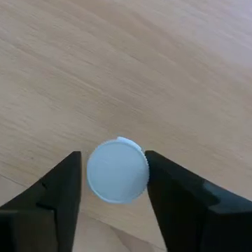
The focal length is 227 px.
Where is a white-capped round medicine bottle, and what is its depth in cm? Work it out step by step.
Location: (116, 171)
Edge pixels: (118, 136), (118, 203)
Apparent span = 203 - 136 = 67 px
Physical span ~ 2.8 cm
Depth = focal length * physical span / apparent span = 227 * 2.8 / 67 = 9.5 cm
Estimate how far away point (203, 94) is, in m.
0.159
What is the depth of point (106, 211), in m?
0.151
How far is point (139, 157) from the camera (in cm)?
9.5
